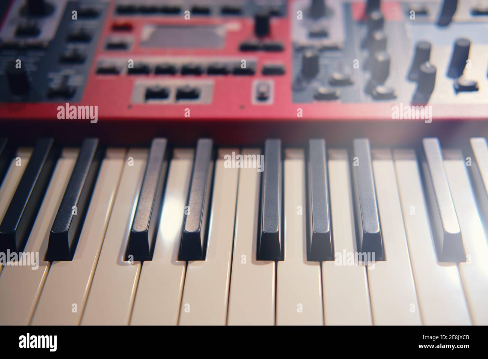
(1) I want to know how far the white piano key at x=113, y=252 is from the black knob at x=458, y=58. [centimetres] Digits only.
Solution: 24.0
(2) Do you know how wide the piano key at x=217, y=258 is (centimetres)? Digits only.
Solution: 2.2
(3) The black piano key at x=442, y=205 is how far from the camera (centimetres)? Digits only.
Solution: 37.0
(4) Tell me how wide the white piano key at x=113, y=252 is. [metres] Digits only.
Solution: 0.022
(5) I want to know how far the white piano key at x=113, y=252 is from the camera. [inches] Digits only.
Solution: 14.6
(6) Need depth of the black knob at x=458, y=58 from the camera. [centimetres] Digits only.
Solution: 41.1
